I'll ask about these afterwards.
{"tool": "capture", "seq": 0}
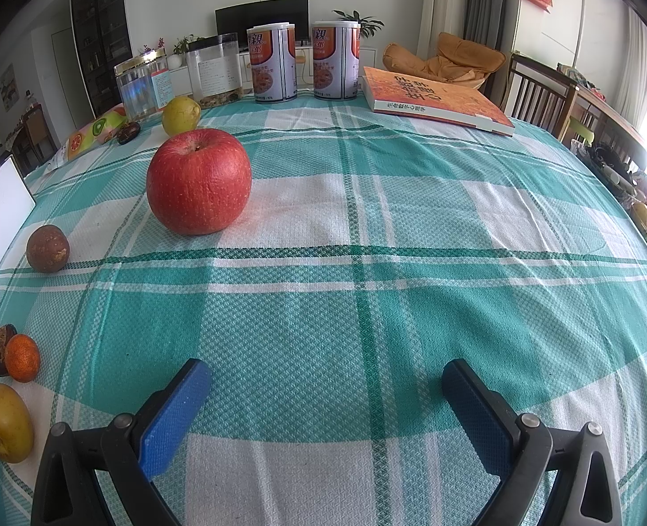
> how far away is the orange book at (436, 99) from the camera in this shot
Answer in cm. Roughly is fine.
29
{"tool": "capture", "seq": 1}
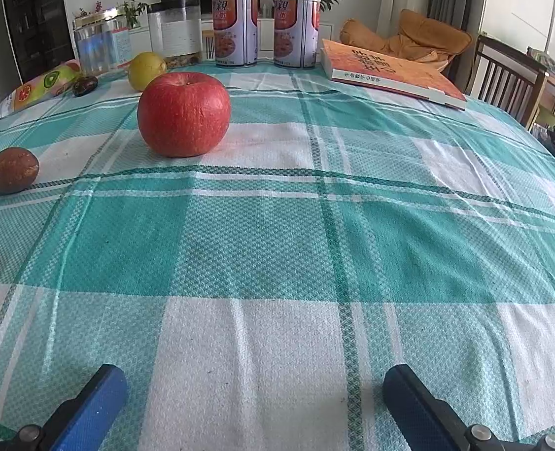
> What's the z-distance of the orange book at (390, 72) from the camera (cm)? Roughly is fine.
37
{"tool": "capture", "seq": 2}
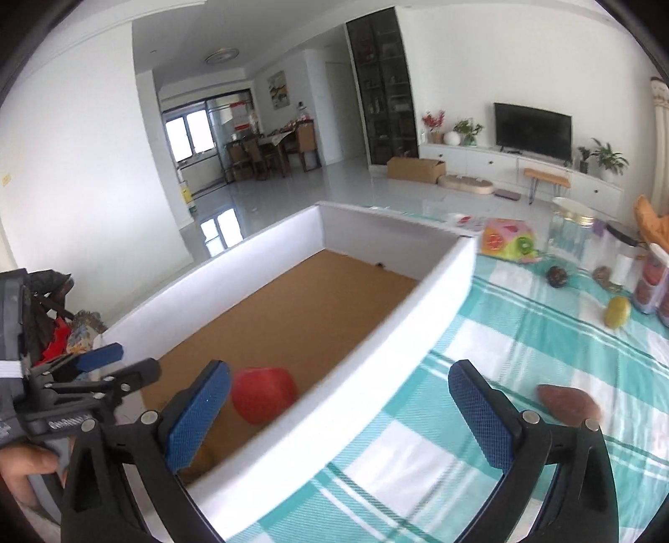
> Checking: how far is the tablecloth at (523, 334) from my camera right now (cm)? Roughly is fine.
26
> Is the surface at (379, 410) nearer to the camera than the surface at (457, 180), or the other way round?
surface at (379, 410)
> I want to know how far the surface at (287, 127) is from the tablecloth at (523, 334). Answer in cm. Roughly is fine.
450
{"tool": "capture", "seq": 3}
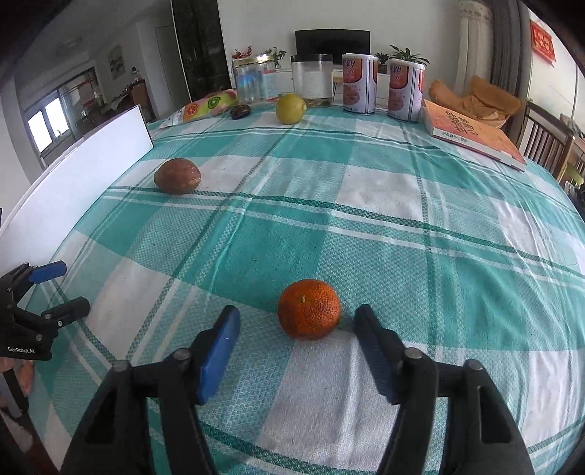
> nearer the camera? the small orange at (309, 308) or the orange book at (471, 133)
small orange
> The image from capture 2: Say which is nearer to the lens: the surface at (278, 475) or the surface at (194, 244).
surface at (278, 475)
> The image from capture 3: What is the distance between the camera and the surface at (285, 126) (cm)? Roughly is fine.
31
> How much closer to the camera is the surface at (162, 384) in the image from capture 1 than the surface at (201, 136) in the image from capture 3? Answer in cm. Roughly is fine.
24
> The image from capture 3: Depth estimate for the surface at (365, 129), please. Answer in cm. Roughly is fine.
30
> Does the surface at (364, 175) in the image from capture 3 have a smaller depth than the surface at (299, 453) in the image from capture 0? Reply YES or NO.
NO.
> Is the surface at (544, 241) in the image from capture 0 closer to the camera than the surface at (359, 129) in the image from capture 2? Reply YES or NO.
YES.
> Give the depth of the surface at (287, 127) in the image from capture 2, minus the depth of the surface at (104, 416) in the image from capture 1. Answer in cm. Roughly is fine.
359
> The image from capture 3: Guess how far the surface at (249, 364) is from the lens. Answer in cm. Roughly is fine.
11
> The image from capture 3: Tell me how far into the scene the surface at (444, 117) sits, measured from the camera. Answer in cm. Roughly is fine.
28
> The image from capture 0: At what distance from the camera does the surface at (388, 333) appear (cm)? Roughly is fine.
12
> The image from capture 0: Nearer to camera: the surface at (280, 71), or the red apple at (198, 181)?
red apple at (198, 181)
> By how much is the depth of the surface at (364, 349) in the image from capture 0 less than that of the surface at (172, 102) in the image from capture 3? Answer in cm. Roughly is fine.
304
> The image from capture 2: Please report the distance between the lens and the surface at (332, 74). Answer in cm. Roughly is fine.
321
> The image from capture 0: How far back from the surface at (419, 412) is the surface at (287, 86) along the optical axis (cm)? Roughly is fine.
23
